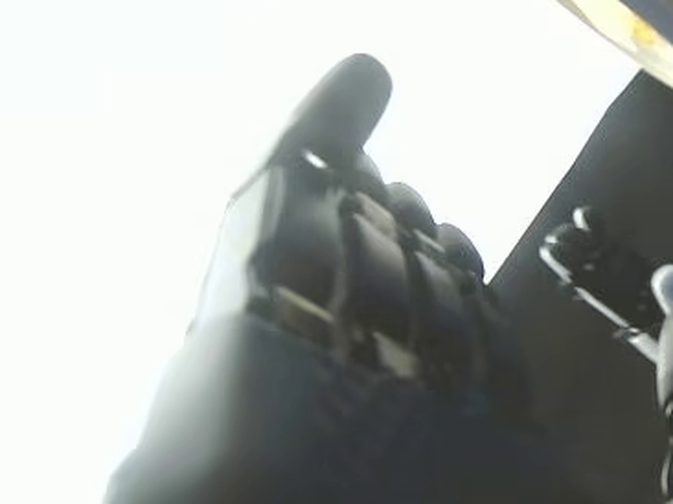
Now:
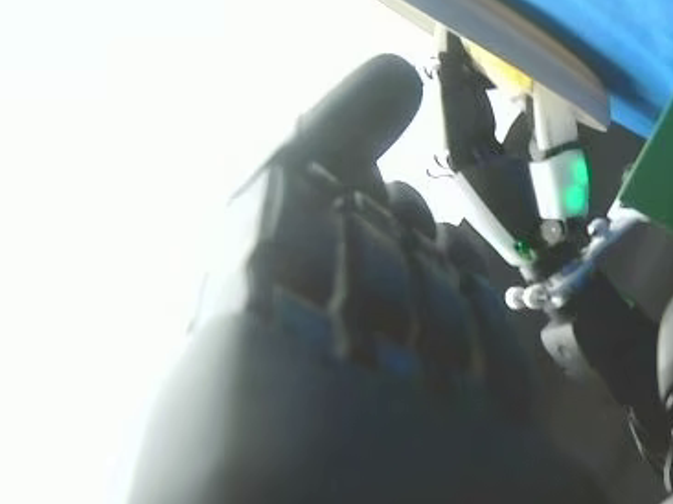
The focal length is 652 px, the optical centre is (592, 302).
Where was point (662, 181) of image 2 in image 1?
out of view
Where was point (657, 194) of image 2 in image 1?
out of view
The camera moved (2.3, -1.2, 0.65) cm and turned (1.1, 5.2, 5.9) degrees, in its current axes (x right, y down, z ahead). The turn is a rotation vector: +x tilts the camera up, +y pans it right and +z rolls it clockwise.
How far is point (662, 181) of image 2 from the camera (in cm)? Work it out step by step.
Match in image 1: out of view, so can't triangulate
Depth ≈ 18.4 cm
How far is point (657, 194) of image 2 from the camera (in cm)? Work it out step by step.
Match in image 1: out of view, so can't triangulate
Depth ≈ 18.5 cm
